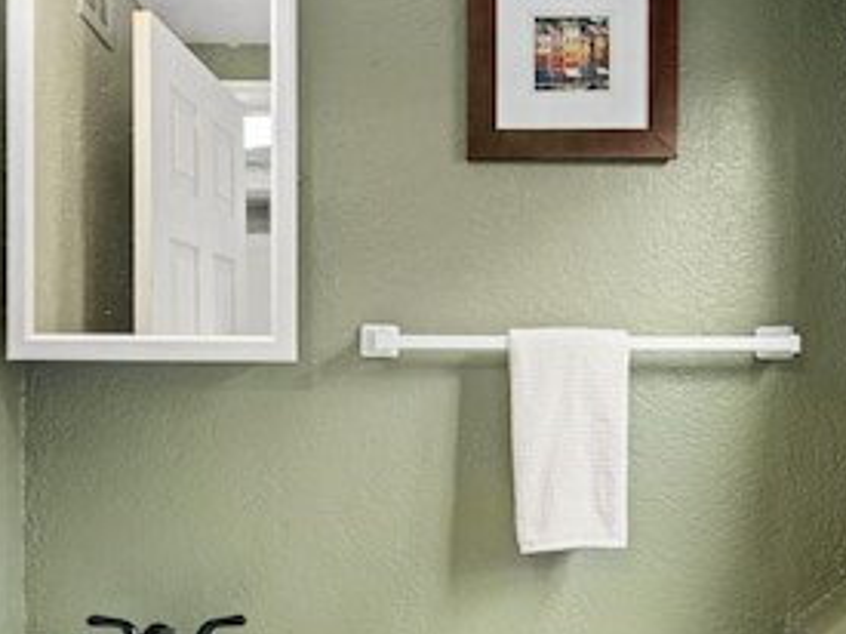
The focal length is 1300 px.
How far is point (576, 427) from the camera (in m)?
2.035
